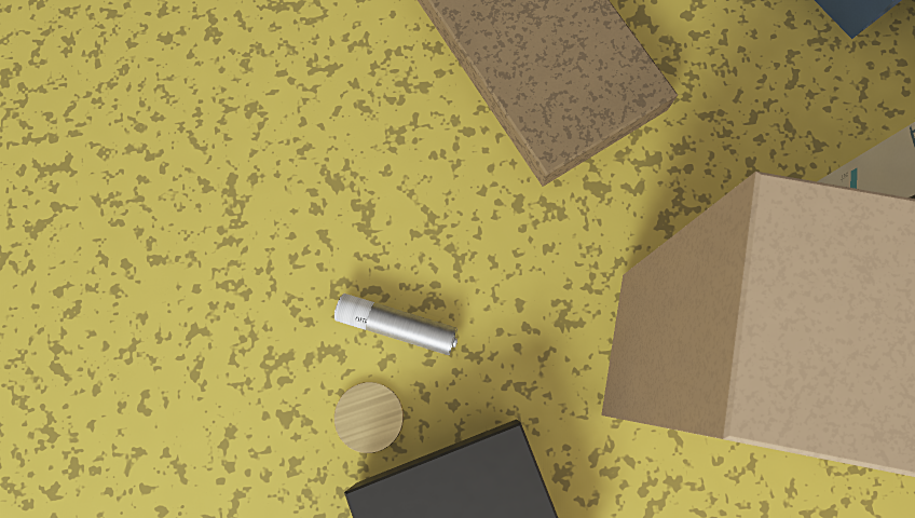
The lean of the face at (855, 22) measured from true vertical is 0 deg.
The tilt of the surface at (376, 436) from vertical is 90 deg.
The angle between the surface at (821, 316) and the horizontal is 0 deg.
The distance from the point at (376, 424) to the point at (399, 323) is 4 cm.
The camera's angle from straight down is 11 deg.
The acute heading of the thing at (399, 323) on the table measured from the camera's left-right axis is 17 deg.
